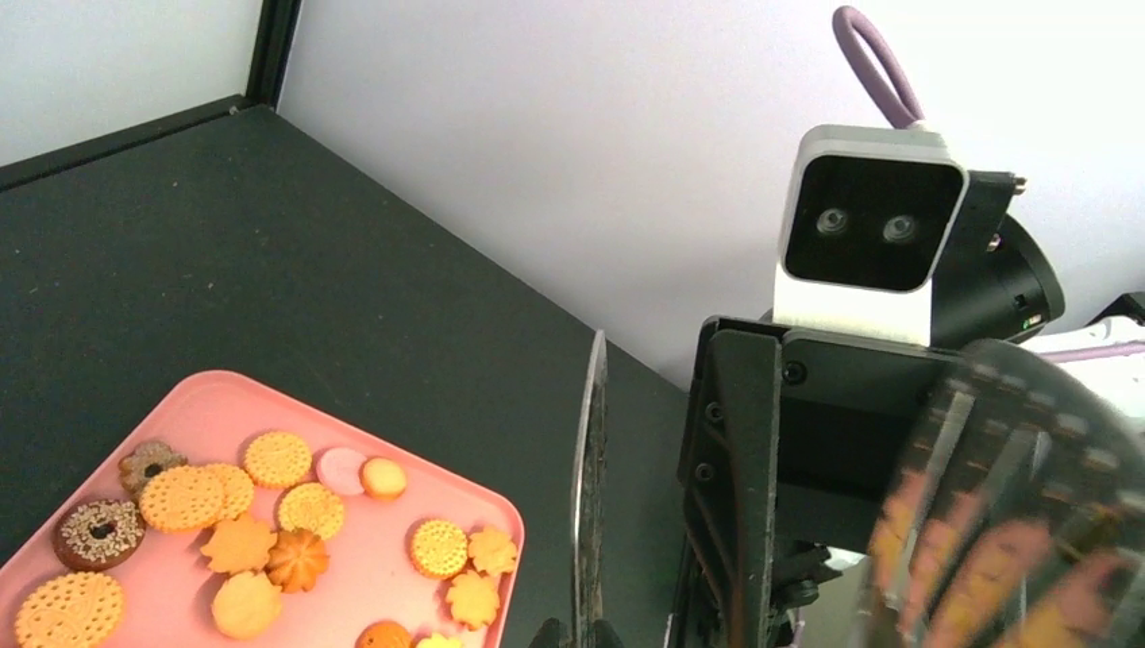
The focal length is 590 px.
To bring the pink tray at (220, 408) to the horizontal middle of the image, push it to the right.
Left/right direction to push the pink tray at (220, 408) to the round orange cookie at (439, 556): right.
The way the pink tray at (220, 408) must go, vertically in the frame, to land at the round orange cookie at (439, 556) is down.
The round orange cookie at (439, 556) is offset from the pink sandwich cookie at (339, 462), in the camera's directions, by 3.3 inches right, 2.9 inches down and 0.4 inches back.
